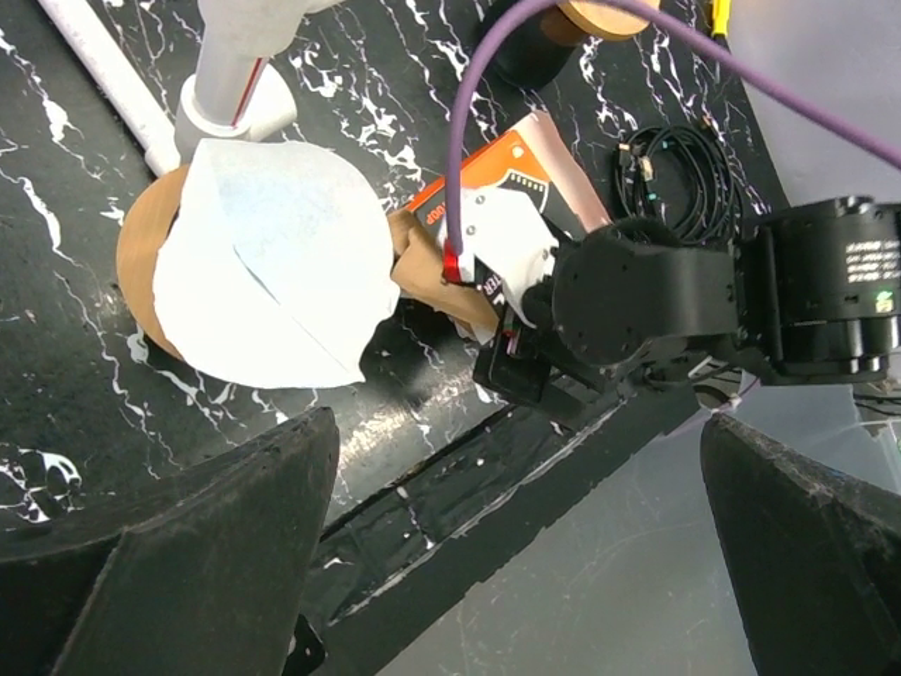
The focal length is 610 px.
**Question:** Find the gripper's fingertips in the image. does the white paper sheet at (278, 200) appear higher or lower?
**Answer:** Higher

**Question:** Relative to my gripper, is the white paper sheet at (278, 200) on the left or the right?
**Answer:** Left

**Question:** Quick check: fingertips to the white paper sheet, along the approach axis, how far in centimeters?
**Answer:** Approximately 12.6 centimetres

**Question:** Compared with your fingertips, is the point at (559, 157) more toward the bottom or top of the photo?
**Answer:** Top

